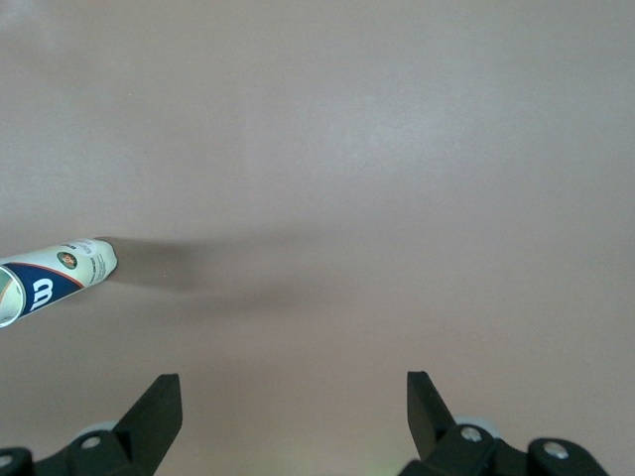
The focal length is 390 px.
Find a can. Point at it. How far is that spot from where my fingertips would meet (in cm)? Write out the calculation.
Where the fingertips would meet: pixel (294, 379), depth ≈ 16.4 cm
Can: pixel (38, 278), depth ≈ 45.4 cm
Ahead = object depth - fingertip depth = 45.4 - 16.4 = 29.0 cm
Right of the fingertips ≈ -32.6 cm
Down from the fingertips ≈ -1.4 cm
Distance = √(ahead² + right² + down²) = √(29.0² + (-32.6)² + (-1.4)²) = 43.7 cm
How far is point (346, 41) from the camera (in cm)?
56.9
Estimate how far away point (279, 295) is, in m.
0.64
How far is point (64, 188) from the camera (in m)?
0.61
